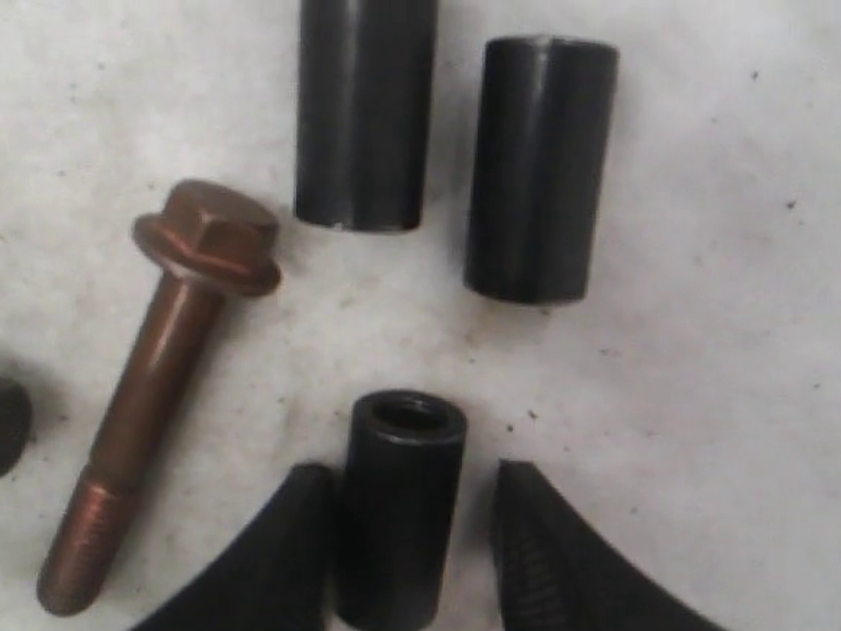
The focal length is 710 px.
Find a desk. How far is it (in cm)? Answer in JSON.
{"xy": [719, 436], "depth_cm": 12.3}
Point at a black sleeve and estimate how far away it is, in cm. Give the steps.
Pixel: (401, 531)
Endpoints: (339, 503), (451, 522)
Size in the image = √((451 - 339)² + (522 - 503)²) = 114 px
Actual size ≈ 1.7 cm
Depth = focal length · actual size / size in the image = 710 · 1.7 / 114 = 10.6 cm
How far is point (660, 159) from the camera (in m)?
0.11
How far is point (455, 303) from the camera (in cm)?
11.3
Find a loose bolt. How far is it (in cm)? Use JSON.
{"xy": [169, 393], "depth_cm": 10.3}
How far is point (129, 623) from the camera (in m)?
0.12
